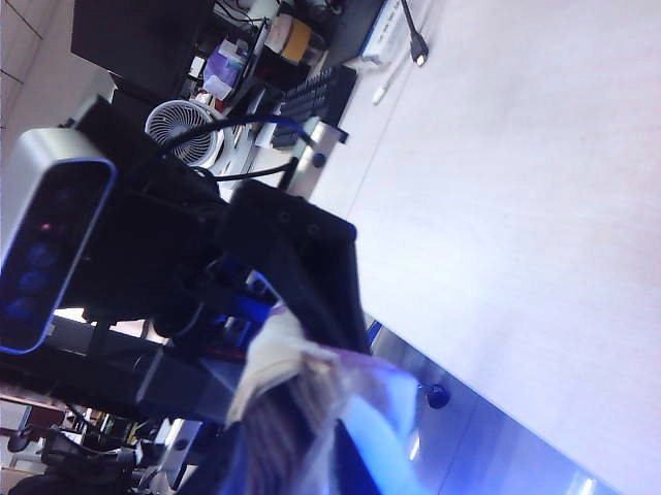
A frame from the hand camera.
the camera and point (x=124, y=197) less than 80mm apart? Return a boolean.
False
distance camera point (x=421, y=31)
About 614mm
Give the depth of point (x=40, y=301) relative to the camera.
About 159mm
